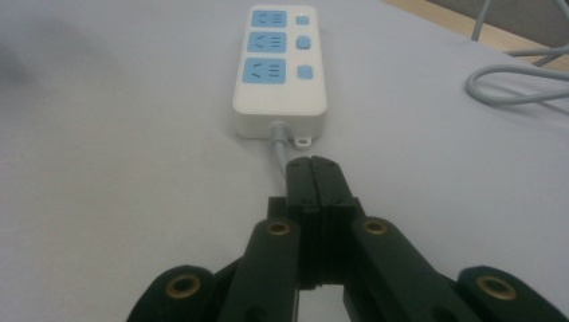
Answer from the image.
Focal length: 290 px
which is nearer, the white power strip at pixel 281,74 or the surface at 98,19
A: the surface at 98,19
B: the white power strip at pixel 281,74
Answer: B
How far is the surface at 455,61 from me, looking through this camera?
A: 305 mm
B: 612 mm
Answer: A
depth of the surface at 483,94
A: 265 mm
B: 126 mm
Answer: A
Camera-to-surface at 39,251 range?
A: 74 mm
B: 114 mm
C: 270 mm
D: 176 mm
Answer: D
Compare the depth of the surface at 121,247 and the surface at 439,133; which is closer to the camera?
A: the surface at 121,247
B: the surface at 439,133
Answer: A
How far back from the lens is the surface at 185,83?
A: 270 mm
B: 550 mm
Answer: A
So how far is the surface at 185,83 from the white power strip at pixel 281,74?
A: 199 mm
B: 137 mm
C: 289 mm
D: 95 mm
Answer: D
